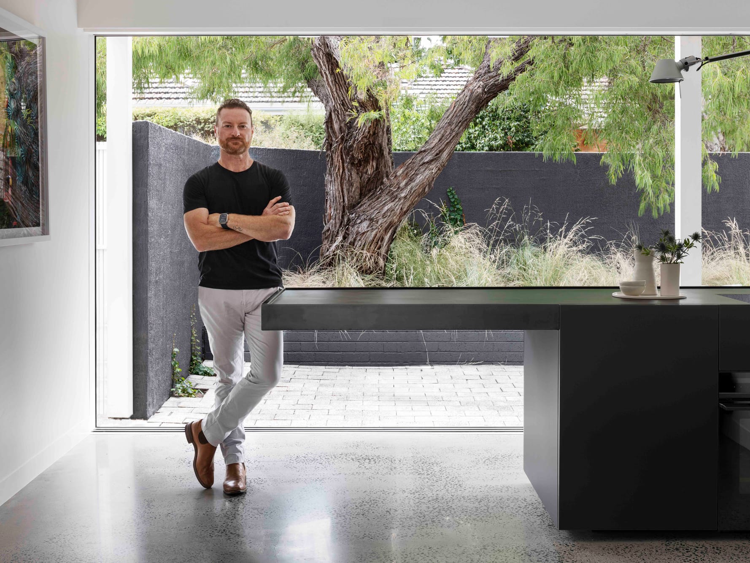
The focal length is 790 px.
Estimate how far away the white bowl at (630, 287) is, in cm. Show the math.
Endpoints: (619, 288), (644, 288)
Actual size: about 9.2 cm
Apparent size = 644 - 619 = 25 px
Depth = focal length * actual size / apparent size = 790 * 9.2 / 25 = 290.7 cm
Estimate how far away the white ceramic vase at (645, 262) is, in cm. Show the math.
Endpoints: (637, 229), (643, 294)
Actual size: about 25.0 cm
Apparent size = sqrt((643 - 637)^2 + (294 - 229)^2) = 65 px
Depth = focal length * actual size / apparent size = 790 * 25.0 / 65 = 303.8 cm
